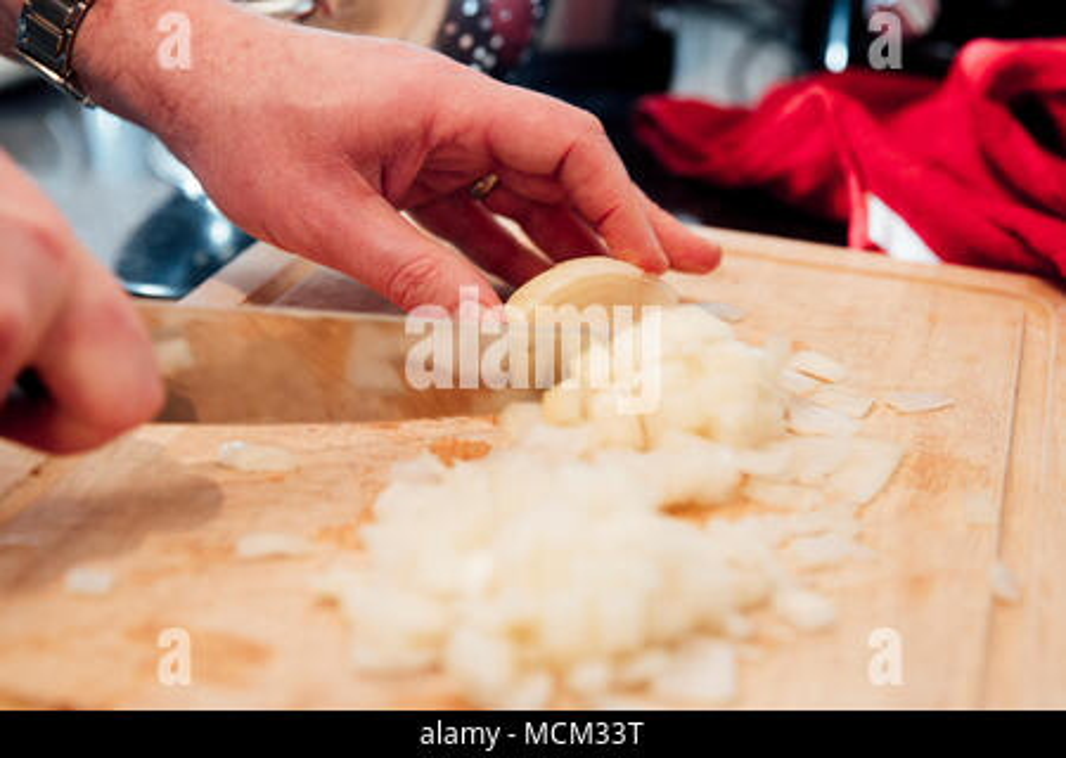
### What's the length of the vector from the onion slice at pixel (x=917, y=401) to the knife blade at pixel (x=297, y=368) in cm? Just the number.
18.2

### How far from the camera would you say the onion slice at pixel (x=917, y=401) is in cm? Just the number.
44.3

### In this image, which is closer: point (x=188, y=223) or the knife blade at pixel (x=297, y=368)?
knife blade at pixel (x=297, y=368)

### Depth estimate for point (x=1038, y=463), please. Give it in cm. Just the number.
42.0

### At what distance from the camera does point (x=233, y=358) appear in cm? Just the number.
38.6

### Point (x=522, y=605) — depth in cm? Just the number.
34.3

